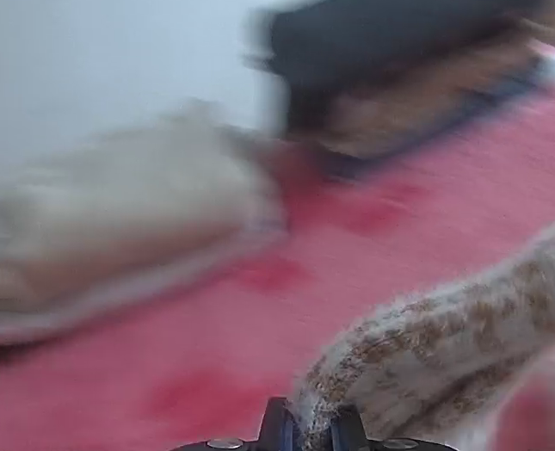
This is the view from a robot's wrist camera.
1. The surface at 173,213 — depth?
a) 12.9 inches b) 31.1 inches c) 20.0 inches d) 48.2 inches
c
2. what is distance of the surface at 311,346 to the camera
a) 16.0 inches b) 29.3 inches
a
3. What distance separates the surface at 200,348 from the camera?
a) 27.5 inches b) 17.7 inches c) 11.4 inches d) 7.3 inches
b
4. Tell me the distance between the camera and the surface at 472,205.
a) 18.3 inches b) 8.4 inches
a
